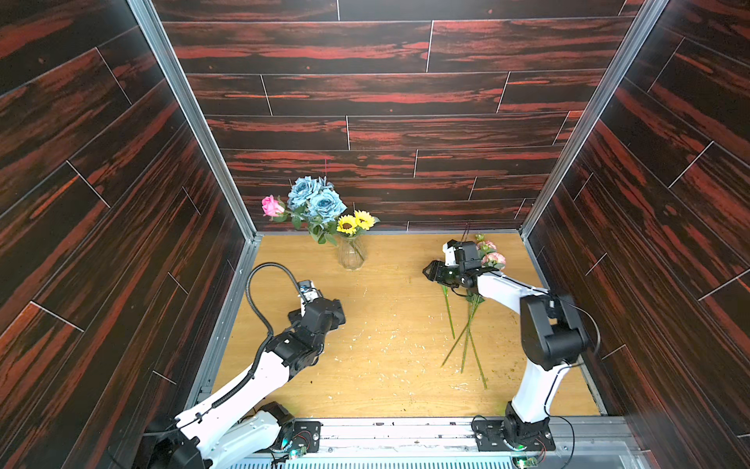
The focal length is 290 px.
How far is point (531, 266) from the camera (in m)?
1.11
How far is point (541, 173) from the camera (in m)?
1.05
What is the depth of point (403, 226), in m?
1.23
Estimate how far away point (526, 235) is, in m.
1.26
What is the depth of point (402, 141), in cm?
92.3
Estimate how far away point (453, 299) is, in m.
1.01
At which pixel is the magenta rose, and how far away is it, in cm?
(271, 207), 74.4 cm
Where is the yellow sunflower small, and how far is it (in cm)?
(365, 219), 96.2 cm
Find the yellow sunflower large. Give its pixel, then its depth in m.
(346, 224), 0.964 m
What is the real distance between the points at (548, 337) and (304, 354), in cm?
46.0
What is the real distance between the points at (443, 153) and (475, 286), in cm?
48.7
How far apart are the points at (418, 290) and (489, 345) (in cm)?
29.6
